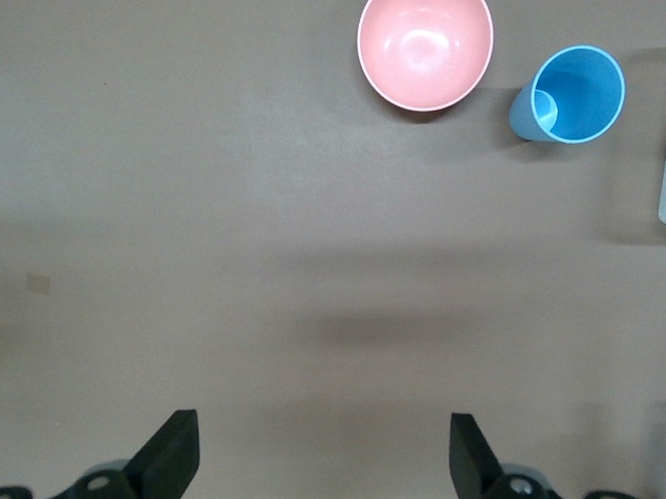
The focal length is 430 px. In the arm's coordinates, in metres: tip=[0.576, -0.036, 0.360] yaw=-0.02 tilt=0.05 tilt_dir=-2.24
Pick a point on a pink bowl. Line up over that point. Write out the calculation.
Pink bowl: pixel (423, 49)
Spot straight below the gripper: (353, 269)
Gap right in the image ~ 0.080 m
Gap up in the image ~ 0.245 m
Image right, in the arm's axes = (cos(yaw), sin(yaw)) = (cos(-0.02), sin(-0.02)) = (1.000, -0.020)
Image up, in the arm's axes = (-sin(yaw), cos(yaw)) = (0.020, 1.000)
Move = gap right * image right + gap up * image up = 0.080 * (1.000, -0.020) + 0.245 * (0.020, 1.000) = (0.085, 0.243) m
Goal = tip + move = (0.576, -0.036) + (0.085, 0.243) = (0.661, 0.207) m
Distance to move = sqrt(0.085**2 + 0.243**2) = 0.257 m
Lined up to begin with (within 0.02 m)? 0.257 >= 0.02, so no
